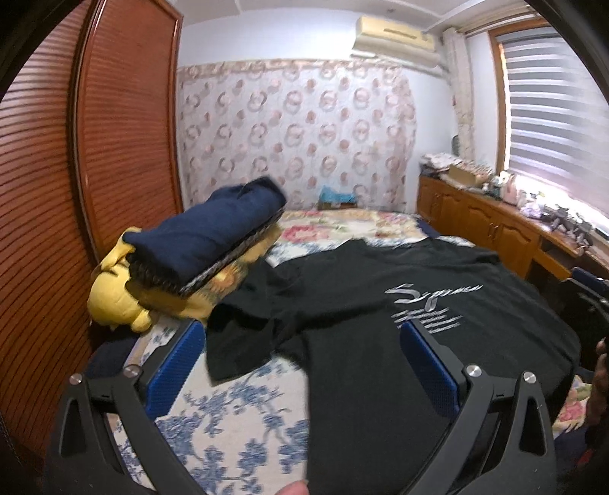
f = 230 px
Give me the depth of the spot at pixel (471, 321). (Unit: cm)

26.9 cm

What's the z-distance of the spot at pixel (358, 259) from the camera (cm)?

43.6 cm

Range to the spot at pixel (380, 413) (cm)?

16.8 cm

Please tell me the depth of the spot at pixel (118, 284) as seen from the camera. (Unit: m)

0.505 m

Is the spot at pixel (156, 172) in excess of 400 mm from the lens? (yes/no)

yes

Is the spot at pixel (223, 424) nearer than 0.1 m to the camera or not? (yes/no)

no

